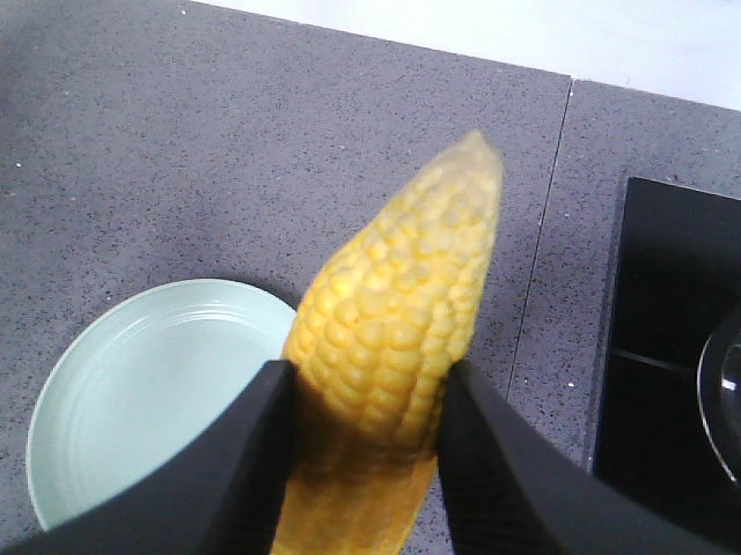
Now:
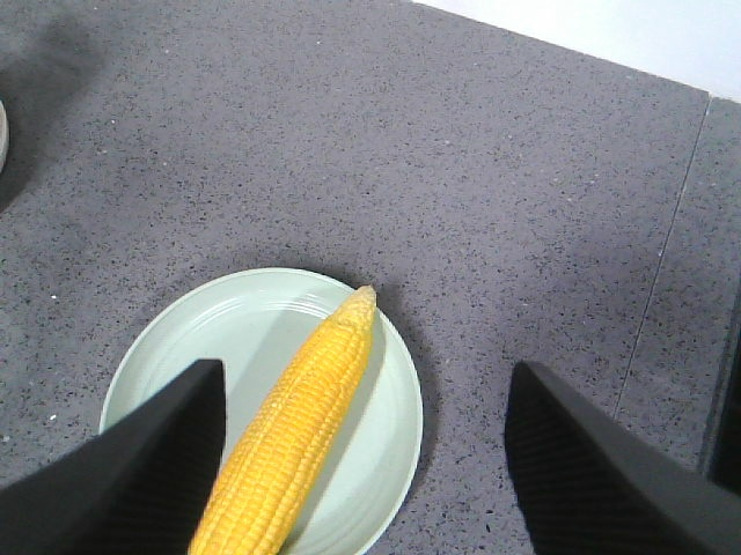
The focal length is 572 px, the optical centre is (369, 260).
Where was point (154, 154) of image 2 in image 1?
[62, 191]
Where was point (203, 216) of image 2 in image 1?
[114, 243]
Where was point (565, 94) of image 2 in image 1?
[445, 92]
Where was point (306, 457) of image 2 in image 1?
hidden
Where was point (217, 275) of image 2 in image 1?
[133, 297]
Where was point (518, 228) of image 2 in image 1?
hidden
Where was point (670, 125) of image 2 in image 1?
[540, 109]
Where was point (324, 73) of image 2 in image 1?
[221, 96]
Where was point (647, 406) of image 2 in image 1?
[540, 358]
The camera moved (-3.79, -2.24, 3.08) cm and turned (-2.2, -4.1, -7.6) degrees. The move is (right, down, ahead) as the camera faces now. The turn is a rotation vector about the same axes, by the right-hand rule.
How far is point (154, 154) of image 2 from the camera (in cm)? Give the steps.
Same point in image 1: (62, 191)
Lens distortion: small
Corrected for the turn = (62, 191) rotated by (2.2, 4.1, 7.6) degrees = (124, 135)
Disparity in x = 124 - 154 = -30 px
Pixels from centre = 124 - 369 = -245 px
Depth = (focal length × move right - pixels from centre × move ahead) / disparity = (572 × (-3.79) - (-245) × 3.08) / (-30) = (-2167.88 - (-754.6)) / (-30) = -1413.28 / (-30) = 47.1 cm
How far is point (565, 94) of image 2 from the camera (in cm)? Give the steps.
Same point in image 1: (445, 92)
Lens distortion: small
Corrected for the turn = (445, 92) rotated by (2.2, 4.1, 7.6) degrees = (512, 80)
Disparity in x = 512 - 565 = -53 px
Pixels from centre = 512 - 369 = 143 px
Depth = (focal length × move right - pixels from centre × move ahead) / disparity = (572 × (-3.79) - 143 × 3.08) / (-53) = (-2167.88 - 440.44) / (-53) = -2608.32 / (-53) = 49.2 cm
